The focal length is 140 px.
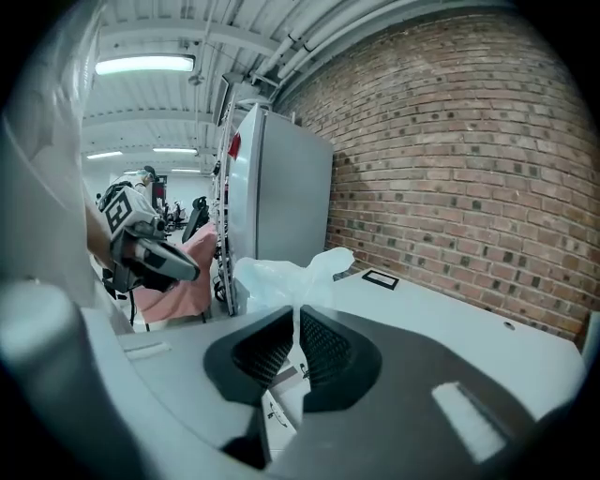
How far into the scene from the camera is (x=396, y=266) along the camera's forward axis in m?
0.675

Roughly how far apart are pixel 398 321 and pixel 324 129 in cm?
139.8

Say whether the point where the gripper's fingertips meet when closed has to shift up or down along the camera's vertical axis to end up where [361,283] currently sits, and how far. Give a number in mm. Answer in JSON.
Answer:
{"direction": "down", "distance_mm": 184}

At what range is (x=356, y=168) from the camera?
84.4cm

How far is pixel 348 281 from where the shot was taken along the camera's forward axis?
0.705m

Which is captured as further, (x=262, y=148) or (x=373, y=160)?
(x=373, y=160)

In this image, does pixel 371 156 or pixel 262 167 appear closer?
pixel 262 167

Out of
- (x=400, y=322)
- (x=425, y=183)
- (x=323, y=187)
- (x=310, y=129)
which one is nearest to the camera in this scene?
(x=400, y=322)

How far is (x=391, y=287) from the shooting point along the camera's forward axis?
64.2 cm

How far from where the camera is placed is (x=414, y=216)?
1.949 ft

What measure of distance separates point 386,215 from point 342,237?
0.333 m

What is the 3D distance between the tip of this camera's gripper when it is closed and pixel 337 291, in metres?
0.563

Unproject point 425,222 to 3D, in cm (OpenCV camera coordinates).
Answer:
(60.3, -7.6, 55.5)

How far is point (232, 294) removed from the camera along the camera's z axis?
3.921 ft

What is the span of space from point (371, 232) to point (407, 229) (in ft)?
0.676

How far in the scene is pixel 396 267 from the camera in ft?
2.214

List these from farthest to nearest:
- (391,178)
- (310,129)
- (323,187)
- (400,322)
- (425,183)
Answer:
(310,129) > (323,187) > (391,178) > (425,183) > (400,322)

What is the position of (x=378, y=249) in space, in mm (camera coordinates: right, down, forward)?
(449, 67, 758)

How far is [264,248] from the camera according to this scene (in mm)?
689

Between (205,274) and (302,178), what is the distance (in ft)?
2.937

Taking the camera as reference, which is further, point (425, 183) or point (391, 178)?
point (391, 178)

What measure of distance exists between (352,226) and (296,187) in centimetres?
44.4

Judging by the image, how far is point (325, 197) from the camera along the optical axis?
0.875 m

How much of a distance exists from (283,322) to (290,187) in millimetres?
687

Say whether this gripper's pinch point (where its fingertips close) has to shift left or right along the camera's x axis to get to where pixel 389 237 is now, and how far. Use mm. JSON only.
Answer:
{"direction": "right", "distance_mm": 495}

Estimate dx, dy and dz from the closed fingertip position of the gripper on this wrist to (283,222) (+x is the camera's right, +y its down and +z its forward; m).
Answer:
(-0.079, -0.133, 0.616)

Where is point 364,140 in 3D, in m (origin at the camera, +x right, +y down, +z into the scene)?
(0.419, -0.644, 0.777)
